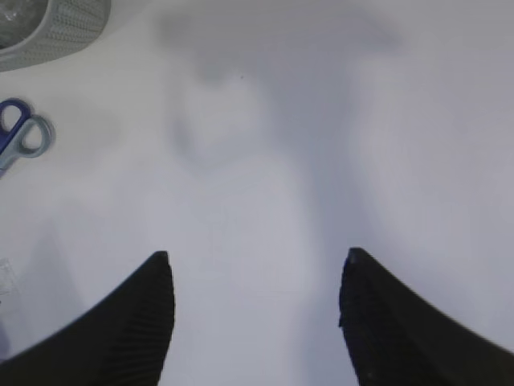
Question: Need to know: does aligning with the blue scissors near 20,137 require a leftward move of the jaws? Yes or no?
Answer: yes

